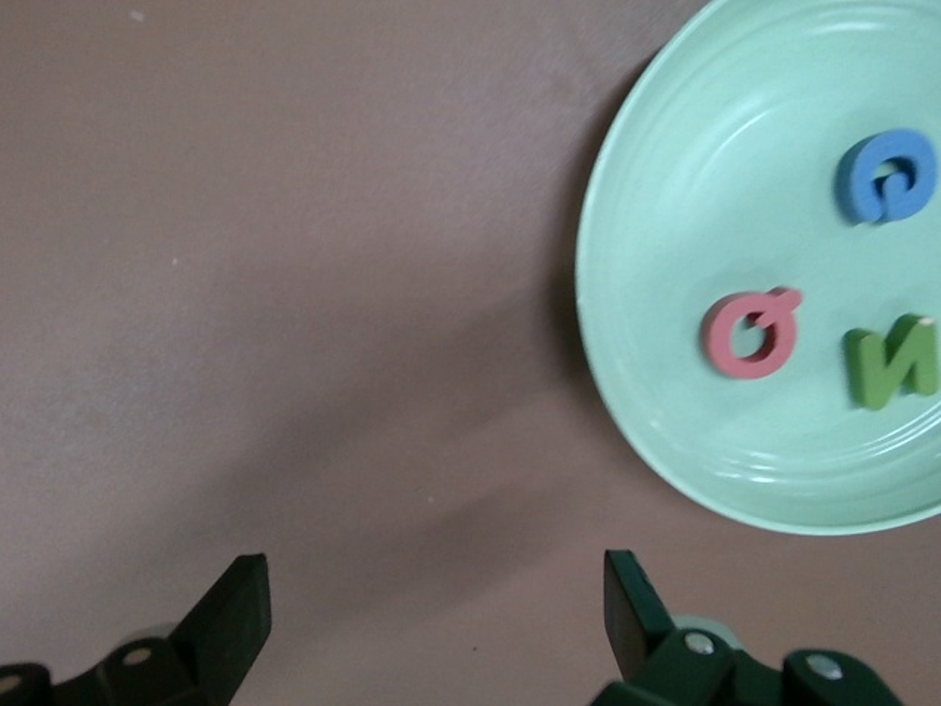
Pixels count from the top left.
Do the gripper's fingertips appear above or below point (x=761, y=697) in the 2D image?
above

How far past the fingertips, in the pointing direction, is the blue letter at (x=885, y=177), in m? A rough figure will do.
0.05

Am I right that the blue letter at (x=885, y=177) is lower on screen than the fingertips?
no

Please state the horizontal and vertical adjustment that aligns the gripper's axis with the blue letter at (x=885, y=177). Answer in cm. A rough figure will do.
right by 16 and up by 12

